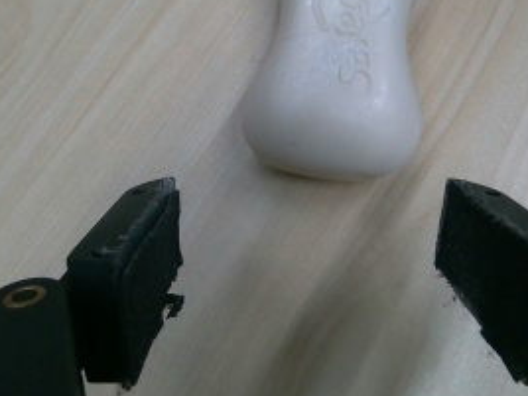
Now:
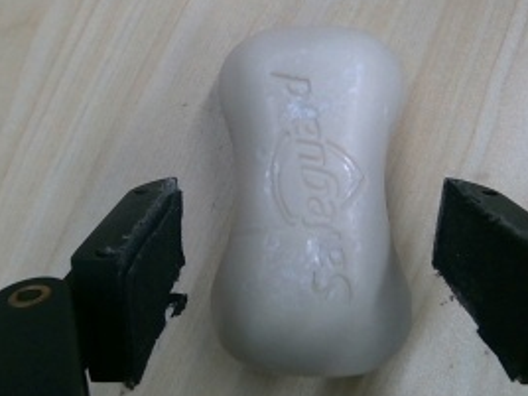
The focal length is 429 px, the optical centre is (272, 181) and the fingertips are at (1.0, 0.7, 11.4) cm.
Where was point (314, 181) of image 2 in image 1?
[349, 2]
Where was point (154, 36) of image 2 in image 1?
out of view
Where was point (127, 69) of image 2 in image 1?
out of view
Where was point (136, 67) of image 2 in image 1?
out of view
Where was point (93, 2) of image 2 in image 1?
out of view
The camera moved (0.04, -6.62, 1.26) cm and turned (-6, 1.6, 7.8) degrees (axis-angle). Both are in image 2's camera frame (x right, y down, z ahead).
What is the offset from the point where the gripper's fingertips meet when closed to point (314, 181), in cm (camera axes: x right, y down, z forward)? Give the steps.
In image 1: (349, 2)
Lens distortion: small
With the camera's turn undone = (349, 2) rotated by (6, -1.6, -7.8) degrees = (311, -61)
Parallax in y = -61 - 181 = -242 px
Pixels from centre = -61 - 181 = -242 px
Depth = (focal length · move down - pixels from centre · move ahead) / parallax = (429 · (-6.62) - (-242) · 1.26) / (-242) = (-2839.98 - (-304.92)) / (-242) = -2535.06 / (-242) = 10.5 cm
Right of the camera = (x - centre x) · depth / focal length = (314 - 272) · 10.5 / 429 = 1.0 cm
Down from the camera = (y - centre y) · depth / focal length = (181 - 181) · 10.5 / 429 = 0.0 cm
Offset = (right, down, depth) - fingertips = (1.0, 0.0, 10.5) - (1.0, 0.7, 11.4) = (0.0, -0.7, -0.9) cm
If I closed now, would that point be between the fingertips? yes
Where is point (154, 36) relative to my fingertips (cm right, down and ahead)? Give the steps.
In image 1: out of view, so can't triangulate
Depth by eye ≈ 14.8 cm
Right of the camera = (x - centre x) · depth / focal length = (154 - 272) · 14.8 / 429 = -4.1 cm
Down from the camera = (y - centre y) · depth / focal length = (36 - 181) · 14.8 / 429 = -5.0 cm
Offset = (right, down, depth) - fingertips = (-4.1, -5.0, 14.8) - (1.0, 0.7, 11.4) = (-5.1, -5.7, 3.4) cm
If I closed now, would that point be between the fingertips? no
